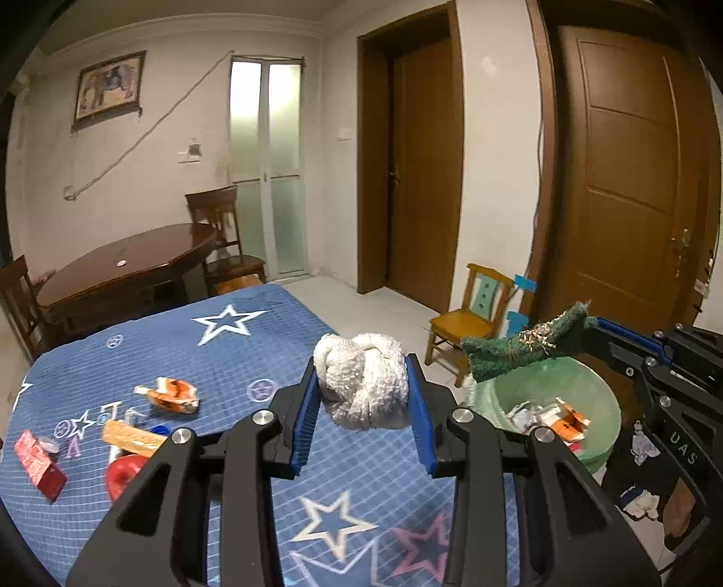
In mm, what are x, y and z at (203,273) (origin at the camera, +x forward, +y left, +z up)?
(1799, 1198, 201)

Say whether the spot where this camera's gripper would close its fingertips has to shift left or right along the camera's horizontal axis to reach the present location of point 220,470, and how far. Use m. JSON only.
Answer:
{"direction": "left", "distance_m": 0.041}

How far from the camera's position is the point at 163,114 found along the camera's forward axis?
1311 millimetres

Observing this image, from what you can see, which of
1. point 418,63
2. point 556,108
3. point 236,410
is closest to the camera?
point 236,410

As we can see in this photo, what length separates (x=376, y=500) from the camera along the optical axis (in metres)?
0.21

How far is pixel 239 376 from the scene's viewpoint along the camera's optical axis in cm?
36.7

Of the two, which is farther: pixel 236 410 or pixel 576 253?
pixel 576 253

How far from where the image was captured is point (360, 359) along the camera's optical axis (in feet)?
0.36

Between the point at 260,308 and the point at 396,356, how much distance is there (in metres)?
0.50

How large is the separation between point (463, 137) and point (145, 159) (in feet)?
7.10

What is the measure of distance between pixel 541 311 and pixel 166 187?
2.68 m

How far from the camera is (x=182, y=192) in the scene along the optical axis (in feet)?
5.52

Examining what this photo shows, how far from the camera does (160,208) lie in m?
1.61

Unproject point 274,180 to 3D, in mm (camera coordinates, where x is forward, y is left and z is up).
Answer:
(2229, 808, 1067)

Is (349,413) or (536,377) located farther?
(536,377)

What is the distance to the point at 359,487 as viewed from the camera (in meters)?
0.23

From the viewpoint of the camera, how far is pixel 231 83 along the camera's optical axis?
1.57 metres

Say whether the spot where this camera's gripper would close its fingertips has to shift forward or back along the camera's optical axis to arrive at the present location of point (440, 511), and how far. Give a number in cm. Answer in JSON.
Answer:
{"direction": "forward", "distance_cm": 6.5}

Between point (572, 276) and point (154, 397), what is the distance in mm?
1662

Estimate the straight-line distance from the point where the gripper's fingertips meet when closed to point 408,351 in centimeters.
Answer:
157.1

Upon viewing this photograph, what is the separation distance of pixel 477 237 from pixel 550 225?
1.349 ft

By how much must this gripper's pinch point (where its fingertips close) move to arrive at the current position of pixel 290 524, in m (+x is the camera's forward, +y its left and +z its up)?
(0.053, 0.067, -0.166)

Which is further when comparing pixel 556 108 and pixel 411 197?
pixel 411 197

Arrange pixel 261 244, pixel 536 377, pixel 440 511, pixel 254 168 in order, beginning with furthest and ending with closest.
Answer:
1. pixel 261 244
2. pixel 254 168
3. pixel 536 377
4. pixel 440 511

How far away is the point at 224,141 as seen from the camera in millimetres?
1741

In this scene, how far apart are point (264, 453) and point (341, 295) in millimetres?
2281

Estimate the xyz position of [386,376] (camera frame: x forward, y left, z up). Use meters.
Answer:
(0.104, -0.008, -0.029)
